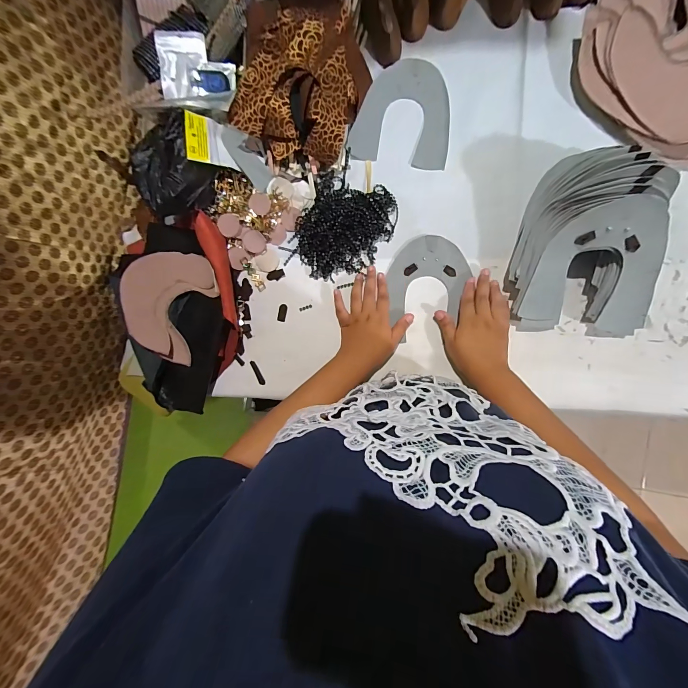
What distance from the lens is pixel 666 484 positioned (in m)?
1.11

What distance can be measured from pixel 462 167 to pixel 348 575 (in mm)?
531

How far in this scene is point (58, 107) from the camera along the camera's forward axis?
0.42 meters

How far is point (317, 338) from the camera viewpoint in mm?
495

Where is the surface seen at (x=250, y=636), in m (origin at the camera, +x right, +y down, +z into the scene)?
(-0.039, 0.122, 0.129)

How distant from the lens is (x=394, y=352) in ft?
1.55

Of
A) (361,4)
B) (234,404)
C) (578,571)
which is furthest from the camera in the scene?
(234,404)

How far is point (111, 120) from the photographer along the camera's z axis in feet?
1.67

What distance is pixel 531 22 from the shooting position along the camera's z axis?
18.56 inches

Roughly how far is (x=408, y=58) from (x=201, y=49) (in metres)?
0.32

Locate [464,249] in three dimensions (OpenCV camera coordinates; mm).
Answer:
(180, -141, 473)

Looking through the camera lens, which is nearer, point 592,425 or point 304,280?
point 304,280

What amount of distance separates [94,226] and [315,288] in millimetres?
372

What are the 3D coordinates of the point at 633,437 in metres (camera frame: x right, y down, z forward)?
(1.043, 0.340, 1.141)

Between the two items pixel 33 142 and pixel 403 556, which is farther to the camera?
pixel 33 142

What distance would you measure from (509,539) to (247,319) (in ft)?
1.47

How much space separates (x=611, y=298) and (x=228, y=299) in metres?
0.53

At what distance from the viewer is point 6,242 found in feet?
1.26

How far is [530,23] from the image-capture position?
47.2cm

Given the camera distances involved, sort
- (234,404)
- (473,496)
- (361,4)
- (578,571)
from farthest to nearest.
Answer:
(234,404) > (361,4) > (473,496) > (578,571)

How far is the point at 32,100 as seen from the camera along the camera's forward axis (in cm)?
39.2

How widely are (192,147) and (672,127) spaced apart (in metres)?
0.64

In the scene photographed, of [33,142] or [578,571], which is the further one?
[33,142]
